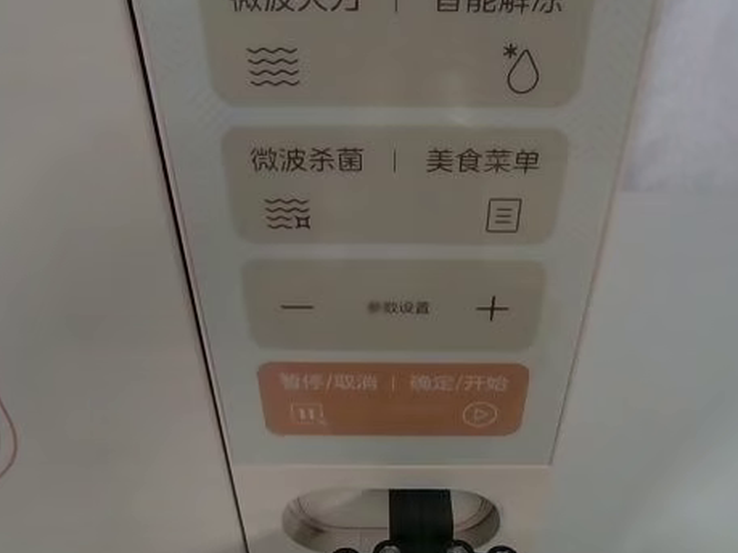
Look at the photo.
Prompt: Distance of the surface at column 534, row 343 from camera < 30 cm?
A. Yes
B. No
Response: A.

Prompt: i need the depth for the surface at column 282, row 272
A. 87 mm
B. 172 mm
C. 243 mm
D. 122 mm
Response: D.

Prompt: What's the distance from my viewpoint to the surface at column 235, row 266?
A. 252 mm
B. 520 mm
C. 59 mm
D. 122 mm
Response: D.

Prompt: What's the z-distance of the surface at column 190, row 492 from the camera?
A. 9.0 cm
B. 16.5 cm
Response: B.

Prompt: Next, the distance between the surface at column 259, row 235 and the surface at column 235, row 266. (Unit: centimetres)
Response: 0.9 cm

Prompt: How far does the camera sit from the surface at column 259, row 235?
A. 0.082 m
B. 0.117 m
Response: B.

